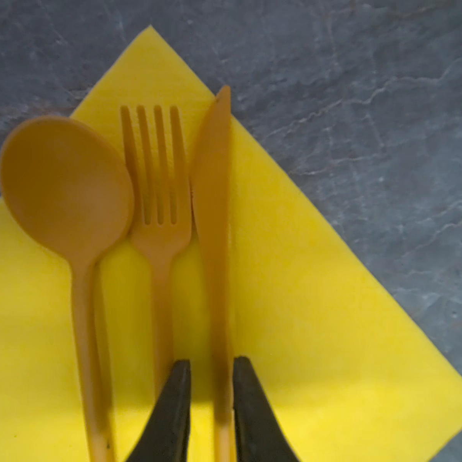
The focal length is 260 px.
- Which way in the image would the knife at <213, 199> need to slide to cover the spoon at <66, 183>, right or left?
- Left.
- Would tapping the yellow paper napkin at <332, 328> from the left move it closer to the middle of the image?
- No.
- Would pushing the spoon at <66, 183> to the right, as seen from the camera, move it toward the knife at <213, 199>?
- Yes.
